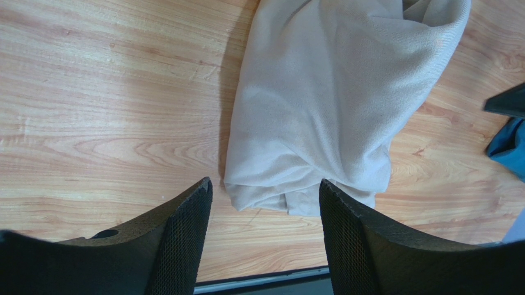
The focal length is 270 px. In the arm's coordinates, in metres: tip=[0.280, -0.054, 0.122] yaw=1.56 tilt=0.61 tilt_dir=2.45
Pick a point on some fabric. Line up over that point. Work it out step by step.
Fabric: pixel (330, 72)
Where the gripper would land: (215, 123)
Error right in the image ~ 0.092 m
Error up in the image ~ 0.047 m
Image right, in the arm's axes = (cos(yaw), sin(yaw)) = (cos(1.56), sin(1.56)) = (0.011, 1.000)
Image up, in the arm's axes = (-sin(yaw), cos(yaw)) = (-1.000, 0.011)
Move = error right * image right + error up * image up = 0.092 * (0.011, 1.000) + 0.047 * (-1.000, 0.011) = (-0.046, 0.093) m
New position = tip + move = (0.280, -0.054) + (-0.046, 0.093) = (0.234, 0.039) m
Length of the move = sqrt((-0.046)**2 + 0.093**2) = 0.104 m
Lined up to begin with (within 0.02 m)? 0.104 >= 0.02, so no
